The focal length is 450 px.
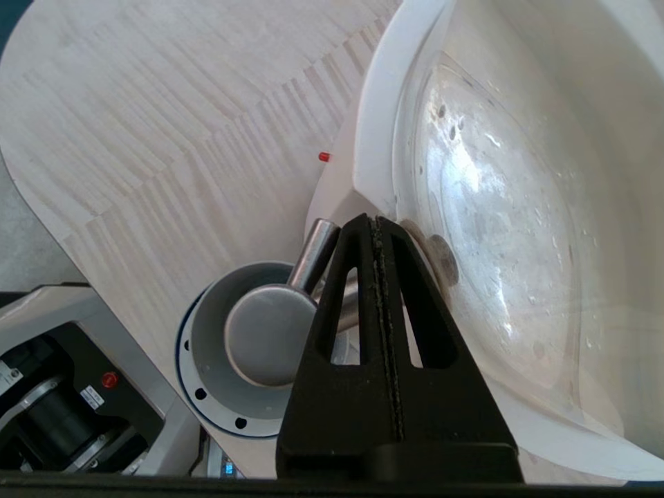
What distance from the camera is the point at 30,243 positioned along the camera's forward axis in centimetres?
105.8

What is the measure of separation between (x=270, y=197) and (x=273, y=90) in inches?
3.77

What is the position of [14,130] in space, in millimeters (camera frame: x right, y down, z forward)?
(-260, -97, 363)

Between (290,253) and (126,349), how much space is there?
1.957 ft

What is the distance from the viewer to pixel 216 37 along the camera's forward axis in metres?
0.395

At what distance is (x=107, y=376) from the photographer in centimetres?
81.3

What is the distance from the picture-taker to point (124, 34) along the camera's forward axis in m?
0.384

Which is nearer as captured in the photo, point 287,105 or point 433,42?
point 433,42

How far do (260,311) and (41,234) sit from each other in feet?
3.844

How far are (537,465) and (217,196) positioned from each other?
13.85 inches

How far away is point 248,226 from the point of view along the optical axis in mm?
379

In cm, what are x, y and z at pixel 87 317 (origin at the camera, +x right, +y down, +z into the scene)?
(-45.4, 12.6, 82.6)

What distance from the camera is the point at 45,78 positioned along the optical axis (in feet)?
1.216

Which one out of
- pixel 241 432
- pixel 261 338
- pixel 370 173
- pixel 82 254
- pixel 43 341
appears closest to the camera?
pixel 261 338

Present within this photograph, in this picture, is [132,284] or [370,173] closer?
[370,173]

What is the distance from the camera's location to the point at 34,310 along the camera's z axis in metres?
0.805

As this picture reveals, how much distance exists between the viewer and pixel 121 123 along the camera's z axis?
375 millimetres
